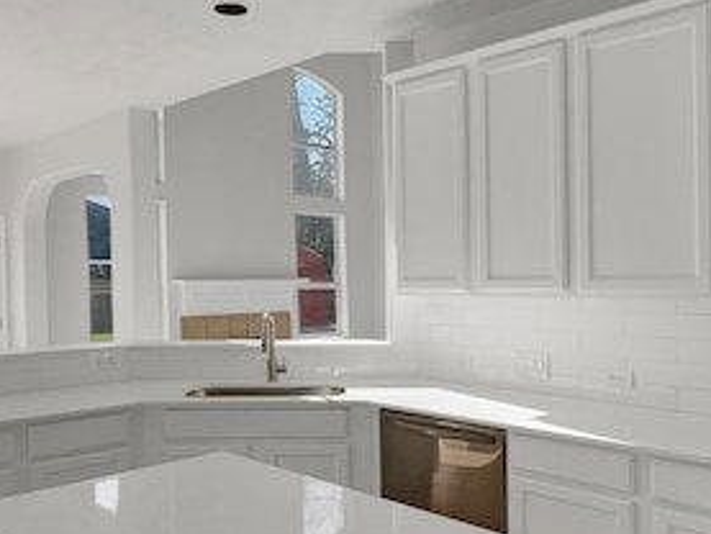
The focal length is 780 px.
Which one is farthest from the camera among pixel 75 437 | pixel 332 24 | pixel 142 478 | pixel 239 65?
pixel 239 65

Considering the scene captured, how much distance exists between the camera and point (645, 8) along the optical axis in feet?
9.24

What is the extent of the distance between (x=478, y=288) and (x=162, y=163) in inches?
139

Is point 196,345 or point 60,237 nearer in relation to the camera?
point 196,345

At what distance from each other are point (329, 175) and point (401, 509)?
6.71 metres

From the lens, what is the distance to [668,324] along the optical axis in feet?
9.91

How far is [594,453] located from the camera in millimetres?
2491

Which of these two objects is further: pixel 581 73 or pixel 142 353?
pixel 142 353

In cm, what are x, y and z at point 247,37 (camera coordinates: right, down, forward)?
(-54, -113, 417)

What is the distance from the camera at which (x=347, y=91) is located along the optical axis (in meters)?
8.26

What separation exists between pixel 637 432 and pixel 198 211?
16.2ft

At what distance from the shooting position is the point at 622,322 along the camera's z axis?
125 inches

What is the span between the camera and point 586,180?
296 centimetres

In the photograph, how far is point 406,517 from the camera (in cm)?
157

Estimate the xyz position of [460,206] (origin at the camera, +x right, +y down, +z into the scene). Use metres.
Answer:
(0.45, -0.24, 3.42)

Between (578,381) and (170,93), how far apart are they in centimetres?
335

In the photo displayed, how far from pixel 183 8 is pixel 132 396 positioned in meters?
1.78

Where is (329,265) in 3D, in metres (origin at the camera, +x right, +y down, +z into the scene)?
(-0.26, 0.03, 8.16)

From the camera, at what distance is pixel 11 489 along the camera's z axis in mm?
2983

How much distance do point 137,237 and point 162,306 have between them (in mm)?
533

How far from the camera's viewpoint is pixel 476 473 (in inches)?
113

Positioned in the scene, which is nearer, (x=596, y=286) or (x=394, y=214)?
(x=596, y=286)

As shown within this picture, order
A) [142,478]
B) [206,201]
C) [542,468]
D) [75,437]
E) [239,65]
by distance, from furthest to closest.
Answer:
1. [206,201]
2. [239,65]
3. [75,437]
4. [542,468]
5. [142,478]
